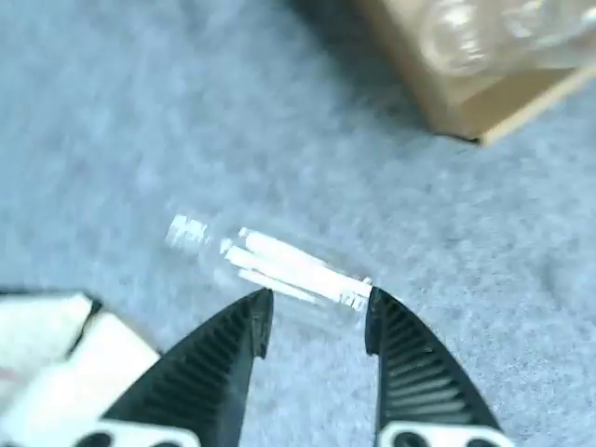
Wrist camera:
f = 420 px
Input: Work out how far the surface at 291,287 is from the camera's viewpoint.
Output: 221 millimetres.
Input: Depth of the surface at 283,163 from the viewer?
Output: 202 millimetres.
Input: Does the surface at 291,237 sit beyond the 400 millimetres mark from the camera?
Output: No.
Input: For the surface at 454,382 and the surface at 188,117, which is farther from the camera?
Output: The surface at 188,117.
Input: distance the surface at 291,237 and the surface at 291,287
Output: 28 millimetres.
